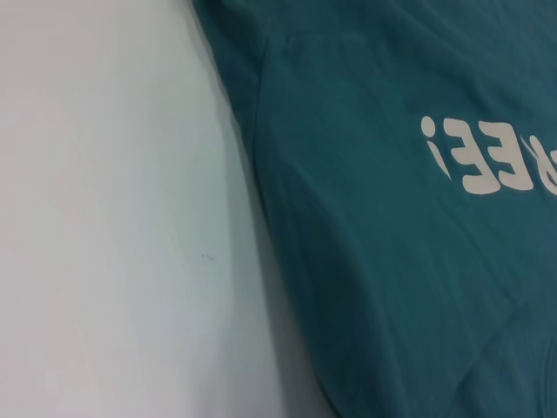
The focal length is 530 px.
[request] Tell me how far into the scene point (x=150, y=77) sits, measured from the camera. [centimetres]
[reply] 24.9
[request] Tell me how far into the scene the shirt located at (x=392, y=244) sits, measured from the camera. [centimetres]
[reply] 26.1
[request] Tell me how far into the scene point (x=126, y=120) sits, measured from the camera. [centimetres]
[reply] 23.1
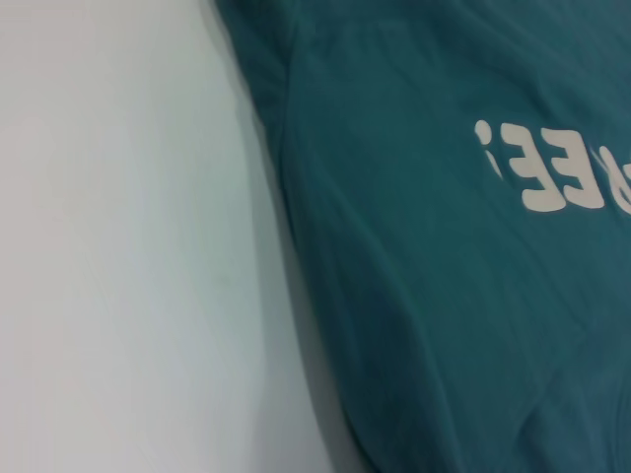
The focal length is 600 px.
[request] Tell me how far into the scene the shirt located at (x=444, y=326) sits, measured from the camera. [centimetres]
[reply] 23.7
[request] Tell me how far into the scene point (x=276, y=214) sits, measured from the camera. [centimetres]
[reply] 23.5
[request] Tell me how far into the scene point (x=430, y=263) sits, measured from the camera. [centimetres]
[reply] 24.9
